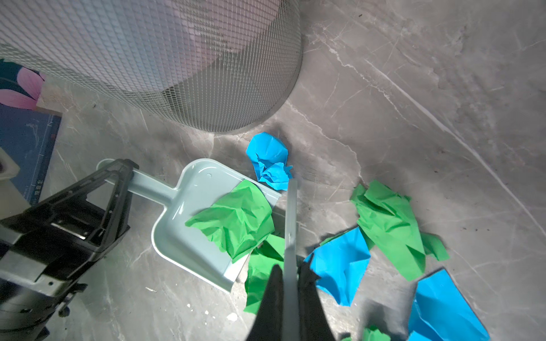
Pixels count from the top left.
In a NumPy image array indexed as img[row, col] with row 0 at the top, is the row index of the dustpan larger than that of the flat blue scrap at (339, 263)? no
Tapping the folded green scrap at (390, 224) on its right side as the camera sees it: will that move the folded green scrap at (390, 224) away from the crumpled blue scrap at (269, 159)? no
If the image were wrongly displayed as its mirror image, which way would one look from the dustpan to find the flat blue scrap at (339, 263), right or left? left
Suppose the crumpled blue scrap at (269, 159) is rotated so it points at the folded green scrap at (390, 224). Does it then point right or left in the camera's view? right
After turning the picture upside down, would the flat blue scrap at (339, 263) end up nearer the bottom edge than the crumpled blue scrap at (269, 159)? no
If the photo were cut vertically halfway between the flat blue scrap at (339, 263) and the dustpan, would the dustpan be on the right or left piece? left
